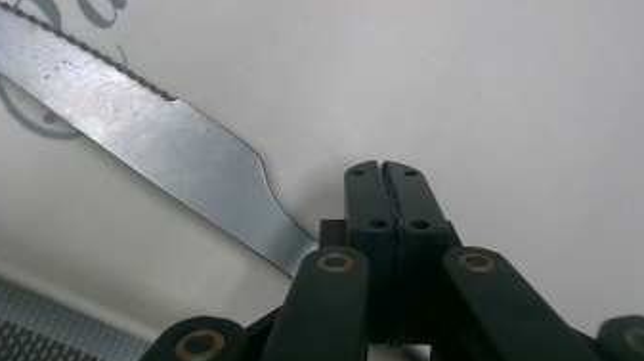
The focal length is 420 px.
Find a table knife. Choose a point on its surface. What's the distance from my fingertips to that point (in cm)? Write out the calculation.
Where the fingertips would meet: at (388, 221), depth ≈ 11.2 cm
Table knife: at (151, 144), depth ≈ 10.2 cm
Forward = object depth - fingertip depth = 10.2 - 11.2 = -1.0 cm
Right of the fingertips ≈ -5.9 cm
Down from the fingertips ≈ -1.9 cm
Total distance = √(forward² + right² + down²) = √((-1.0)² + (-5.9)² + (-1.9)²) = 6.3 cm
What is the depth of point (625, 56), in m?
0.14
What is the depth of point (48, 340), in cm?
9.4
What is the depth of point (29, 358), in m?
0.09
